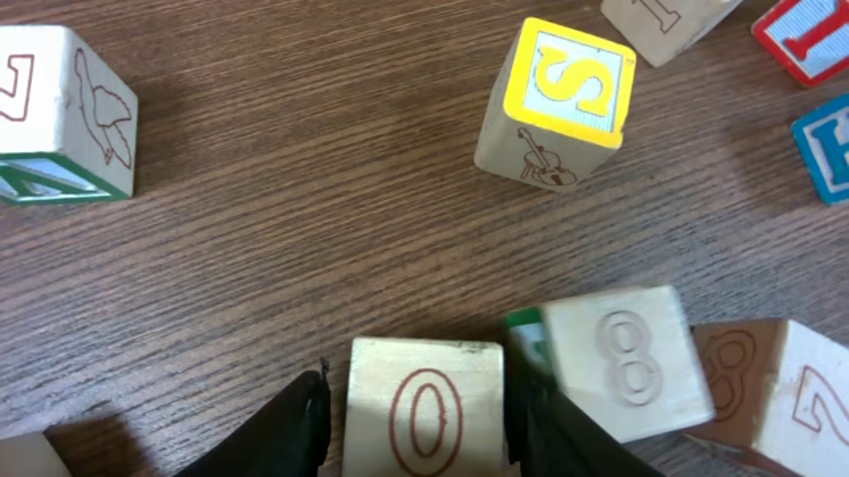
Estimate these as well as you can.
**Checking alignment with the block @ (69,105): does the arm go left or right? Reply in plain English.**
Left, no doubt.

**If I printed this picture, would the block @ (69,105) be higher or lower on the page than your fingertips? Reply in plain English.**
The block @ (69,105) is higher in the picture.

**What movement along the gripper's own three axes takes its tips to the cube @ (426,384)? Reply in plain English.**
About 0.1cm right, 0.8cm up and 0.6cm back.

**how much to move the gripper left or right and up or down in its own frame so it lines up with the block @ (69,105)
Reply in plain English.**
Go 7.6cm left and 5.8cm up.

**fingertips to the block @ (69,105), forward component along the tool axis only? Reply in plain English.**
Roughly 2.4cm ahead of the tips.

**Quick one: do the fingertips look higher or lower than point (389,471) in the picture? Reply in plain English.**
In the picture, the fingertips appear higher than point (389,471).

